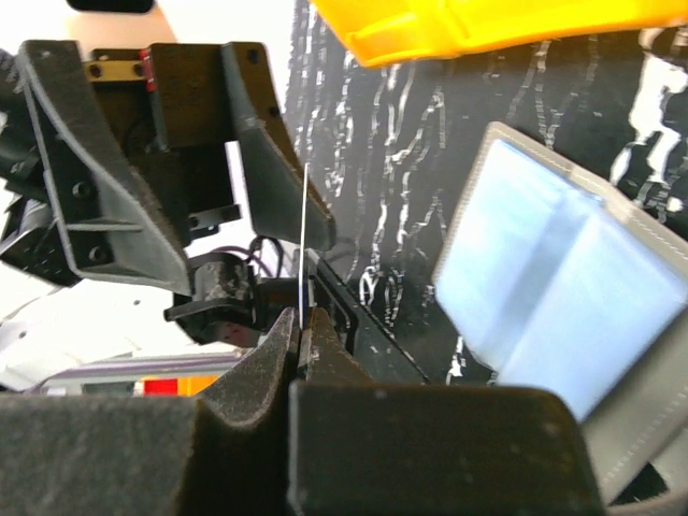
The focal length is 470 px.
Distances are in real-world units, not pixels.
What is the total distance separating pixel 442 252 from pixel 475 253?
53 mm

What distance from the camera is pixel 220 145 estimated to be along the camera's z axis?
0.821 feet

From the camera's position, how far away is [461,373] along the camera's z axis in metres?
0.272

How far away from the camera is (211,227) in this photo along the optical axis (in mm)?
258

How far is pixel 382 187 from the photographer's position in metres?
0.375

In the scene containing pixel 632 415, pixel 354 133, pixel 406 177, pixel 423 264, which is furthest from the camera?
pixel 354 133

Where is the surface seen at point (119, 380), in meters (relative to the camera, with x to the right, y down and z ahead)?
(-0.355, 0.193, 0.720)

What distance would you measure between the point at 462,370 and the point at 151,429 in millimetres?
259

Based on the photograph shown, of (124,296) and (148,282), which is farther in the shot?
(124,296)

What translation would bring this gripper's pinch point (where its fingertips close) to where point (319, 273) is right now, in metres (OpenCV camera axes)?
(-0.013, -0.002, 0.353)

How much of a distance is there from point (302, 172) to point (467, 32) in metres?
0.098

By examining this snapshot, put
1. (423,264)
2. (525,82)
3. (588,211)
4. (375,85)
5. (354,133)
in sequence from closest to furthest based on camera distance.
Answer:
1. (588,211)
2. (525,82)
3. (423,264)
4. (375,85)
5. (354,133)

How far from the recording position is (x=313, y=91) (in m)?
0.551

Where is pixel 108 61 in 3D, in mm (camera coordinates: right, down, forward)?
(-106, -88, 205)

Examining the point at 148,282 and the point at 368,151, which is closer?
the point at 148,282

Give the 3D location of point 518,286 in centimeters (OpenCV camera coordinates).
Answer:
(7.9, 1.3, 21.4)

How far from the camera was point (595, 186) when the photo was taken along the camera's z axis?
0.625ft

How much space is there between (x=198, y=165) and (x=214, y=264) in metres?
0.220

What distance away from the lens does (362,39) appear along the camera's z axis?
0.309 m

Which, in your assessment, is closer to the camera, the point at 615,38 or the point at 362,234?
the point at 615,38

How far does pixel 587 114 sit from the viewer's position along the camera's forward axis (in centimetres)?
19.8

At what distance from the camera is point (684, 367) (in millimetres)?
133

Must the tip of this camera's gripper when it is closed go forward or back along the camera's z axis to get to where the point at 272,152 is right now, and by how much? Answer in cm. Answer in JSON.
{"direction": "forward", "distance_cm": 7.4}

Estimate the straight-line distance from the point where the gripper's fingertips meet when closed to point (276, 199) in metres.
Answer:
0.095

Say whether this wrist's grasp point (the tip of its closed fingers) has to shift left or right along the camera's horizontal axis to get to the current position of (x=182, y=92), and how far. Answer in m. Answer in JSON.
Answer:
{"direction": "left", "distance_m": 0.066}

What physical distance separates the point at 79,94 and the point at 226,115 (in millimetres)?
75

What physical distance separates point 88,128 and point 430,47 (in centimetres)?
17.2
